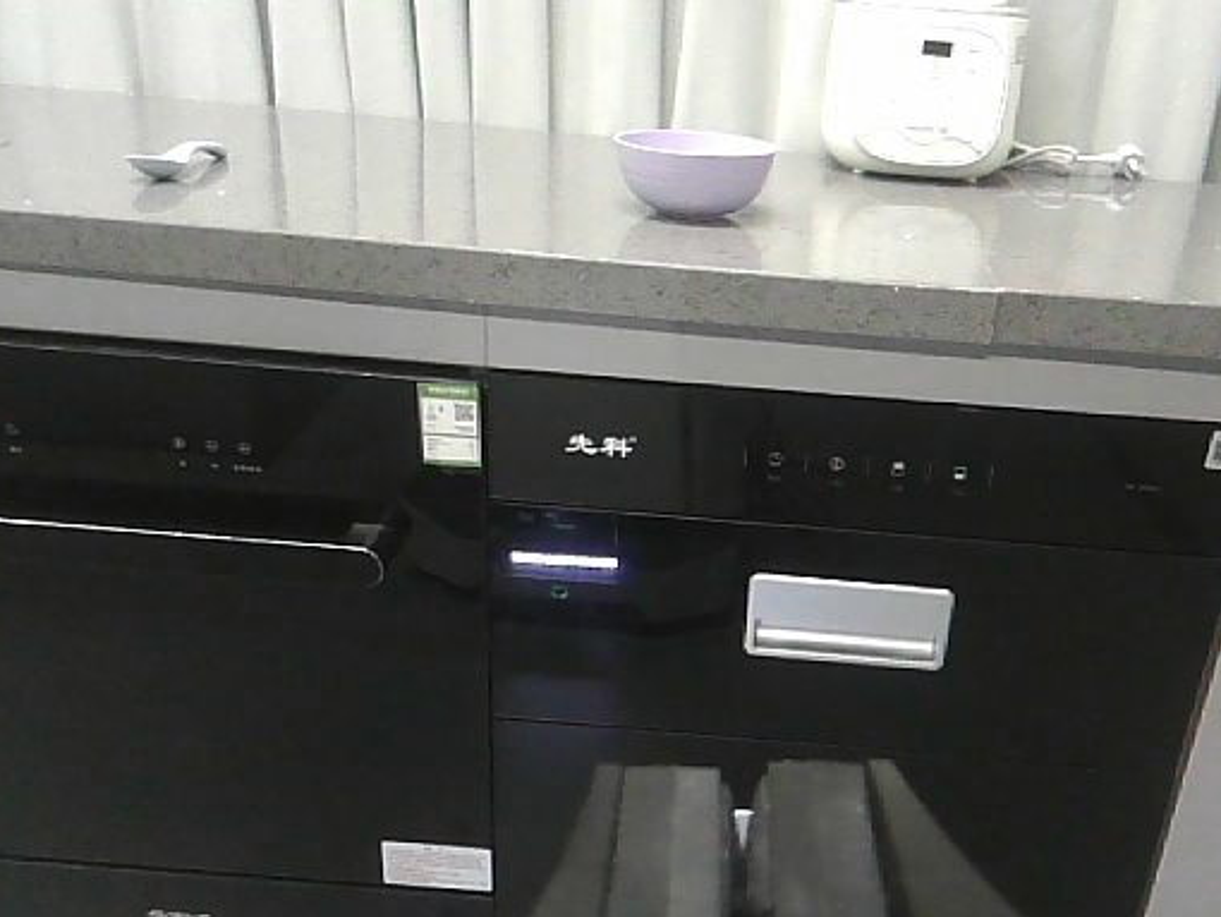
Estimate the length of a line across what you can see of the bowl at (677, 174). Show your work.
Real size ≈ 11.7 cm
Edge pixels: (623, 174), (767, 174)
Size in the image = 767 - 623 = 144 px
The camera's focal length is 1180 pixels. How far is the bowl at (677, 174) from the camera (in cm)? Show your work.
Depth = focal length * real size / size in the image = 1180 * 11.7 / 144 = 95.9 cm
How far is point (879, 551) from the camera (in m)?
0.938
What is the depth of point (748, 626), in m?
0.969
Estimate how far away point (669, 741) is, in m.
1.018
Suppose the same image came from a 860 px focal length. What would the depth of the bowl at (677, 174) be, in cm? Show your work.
Depth = focal length * real size / size in the image = 860 * 11.7 / 144 = 69.9 cm
